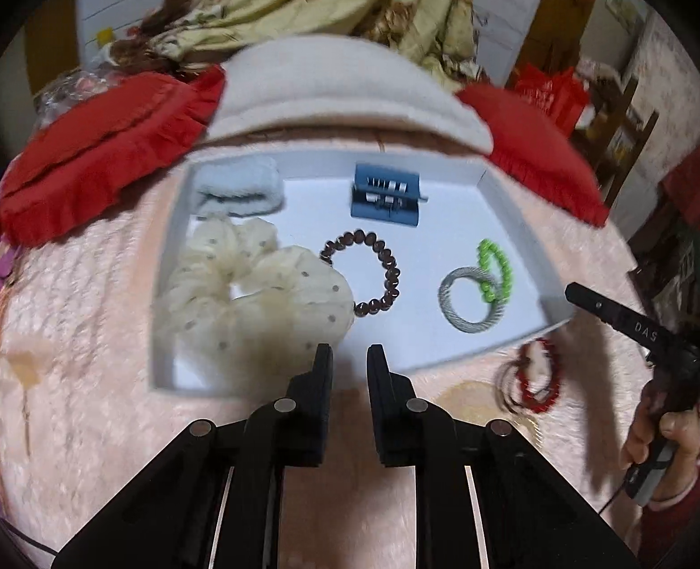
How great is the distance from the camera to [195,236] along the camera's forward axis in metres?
0.17

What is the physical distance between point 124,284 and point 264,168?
6.00 inches

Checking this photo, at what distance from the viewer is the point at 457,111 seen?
30.1 centimetres

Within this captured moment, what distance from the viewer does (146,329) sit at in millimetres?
155

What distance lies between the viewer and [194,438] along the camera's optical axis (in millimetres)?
59

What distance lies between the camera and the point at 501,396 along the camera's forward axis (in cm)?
17.7

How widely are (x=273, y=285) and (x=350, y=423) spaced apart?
0.10 m

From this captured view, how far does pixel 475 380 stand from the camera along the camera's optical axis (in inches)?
7.15

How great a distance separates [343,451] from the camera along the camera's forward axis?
14.4cm

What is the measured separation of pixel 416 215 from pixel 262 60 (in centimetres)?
28.4

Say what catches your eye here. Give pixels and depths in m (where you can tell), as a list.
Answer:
- brown bead bracelet (391,274)
- white tray (452,226): 0.261 m

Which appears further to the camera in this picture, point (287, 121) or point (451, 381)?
point (287, 121)

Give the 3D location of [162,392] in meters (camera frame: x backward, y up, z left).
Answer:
(-0.124, -0.062, 0.108)

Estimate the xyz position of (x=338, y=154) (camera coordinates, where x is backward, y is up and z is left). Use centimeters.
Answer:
(-25.0, 12.7, 1.1)

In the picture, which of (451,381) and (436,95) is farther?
(436,95)

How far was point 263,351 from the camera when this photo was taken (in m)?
0.14

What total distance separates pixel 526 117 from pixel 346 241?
17.89 inches

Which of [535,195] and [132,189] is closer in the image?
[132,189]
